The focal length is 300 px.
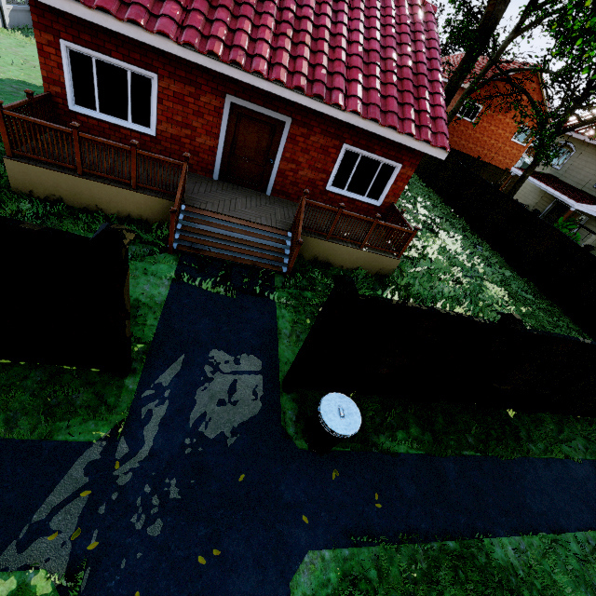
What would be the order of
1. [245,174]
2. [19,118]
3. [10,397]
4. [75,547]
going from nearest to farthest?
[75,547]
[10,397]
[19,118]
[245,174]

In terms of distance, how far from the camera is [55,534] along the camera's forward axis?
10.5ft

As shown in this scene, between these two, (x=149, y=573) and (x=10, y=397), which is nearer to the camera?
(x=149, y=573)

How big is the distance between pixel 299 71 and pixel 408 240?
5.21 meters

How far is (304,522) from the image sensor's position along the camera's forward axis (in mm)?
4043

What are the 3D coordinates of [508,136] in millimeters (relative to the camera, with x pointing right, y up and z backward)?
(21245, 16274, -30016)

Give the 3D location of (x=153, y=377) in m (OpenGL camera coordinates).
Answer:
(-2.31, -1.27, -4.76)

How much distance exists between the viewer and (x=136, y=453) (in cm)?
399

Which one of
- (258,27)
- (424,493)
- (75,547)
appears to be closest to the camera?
(75,547)

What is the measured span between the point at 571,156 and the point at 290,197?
2368 centimetres

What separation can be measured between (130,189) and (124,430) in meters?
5.46

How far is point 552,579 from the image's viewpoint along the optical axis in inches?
181

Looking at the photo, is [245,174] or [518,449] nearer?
[518,449]

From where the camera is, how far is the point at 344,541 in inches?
159

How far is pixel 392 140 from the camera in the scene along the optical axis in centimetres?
870

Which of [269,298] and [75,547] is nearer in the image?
[75,547]

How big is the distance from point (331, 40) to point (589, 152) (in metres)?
22.4

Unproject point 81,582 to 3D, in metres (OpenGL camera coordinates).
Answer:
(-2.20, -2.89, -3.03)

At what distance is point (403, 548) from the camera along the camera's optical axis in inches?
167

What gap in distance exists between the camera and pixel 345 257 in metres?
8.90

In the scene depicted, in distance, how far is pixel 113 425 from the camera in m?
4.13

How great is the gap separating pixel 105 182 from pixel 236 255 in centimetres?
333

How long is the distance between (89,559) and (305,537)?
247 cm
